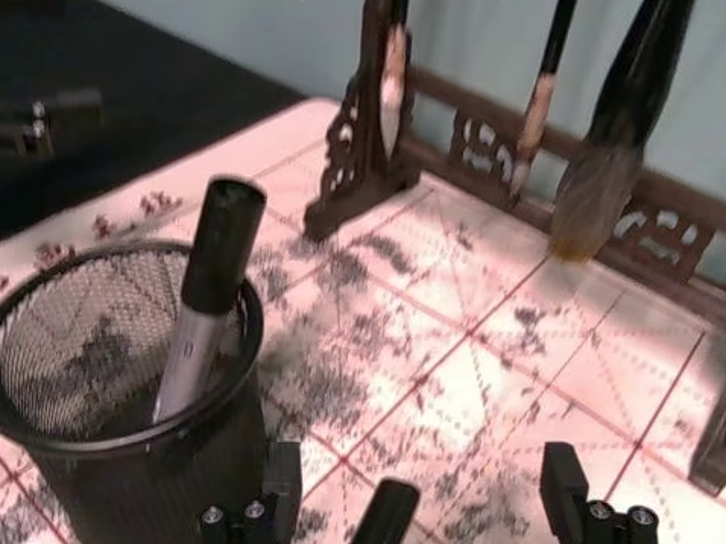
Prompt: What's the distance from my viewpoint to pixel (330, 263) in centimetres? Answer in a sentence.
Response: Pixel (330, 263) sits 35.5cm from the camera.

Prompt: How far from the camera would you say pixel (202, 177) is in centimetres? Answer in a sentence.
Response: Relative to the camera, pixel (202, 177) sits at a depth of 41.5cm.

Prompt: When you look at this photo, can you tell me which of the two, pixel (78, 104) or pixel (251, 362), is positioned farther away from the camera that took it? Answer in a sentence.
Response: When pixel (78, 104) and pixel (251, 362) are compared by camera distance, the farther is pixel (78, 104).

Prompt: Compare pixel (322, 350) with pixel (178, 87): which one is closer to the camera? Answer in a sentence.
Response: Looking at pixel (322, 350) and pixel (178, 87), what sits nearer the lens is pixel (322, 350).

